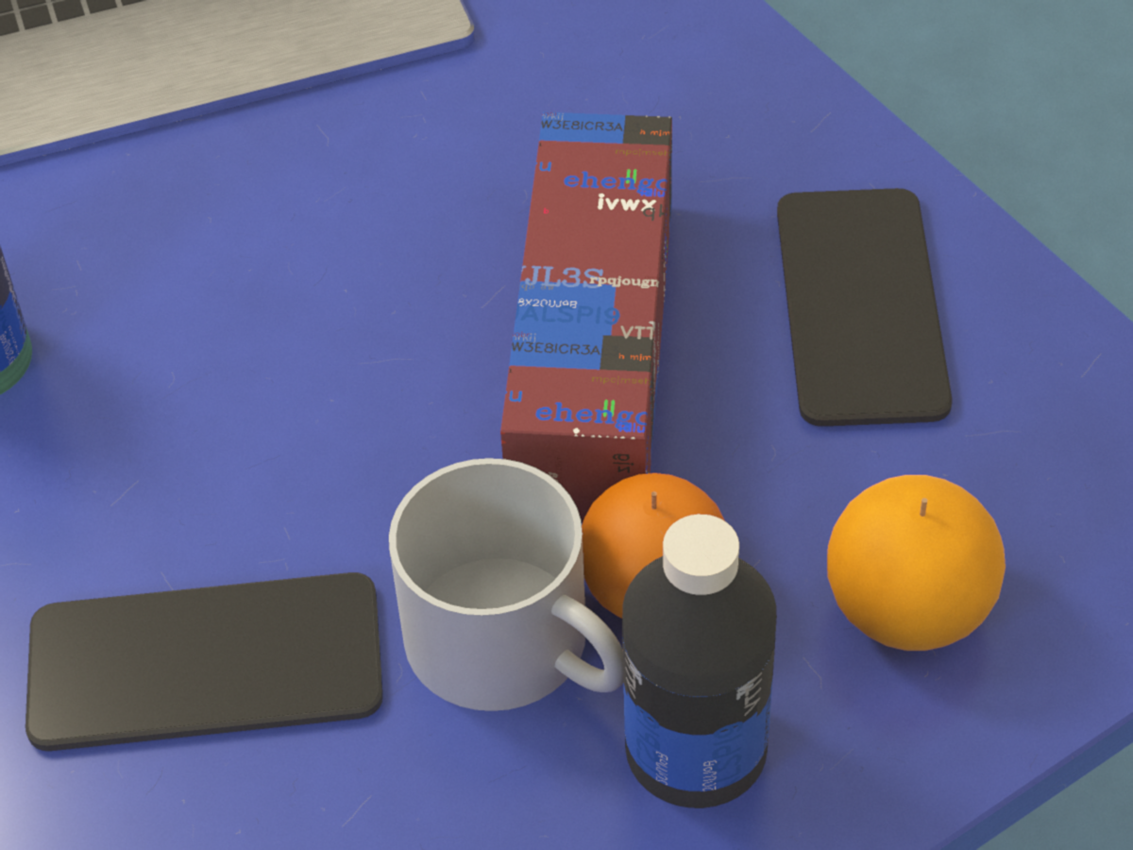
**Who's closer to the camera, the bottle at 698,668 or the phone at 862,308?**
The bottle, by the look of it.

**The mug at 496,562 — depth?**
111.7 cm.

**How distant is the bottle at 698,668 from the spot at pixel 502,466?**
They're about 15.8 cm apart.

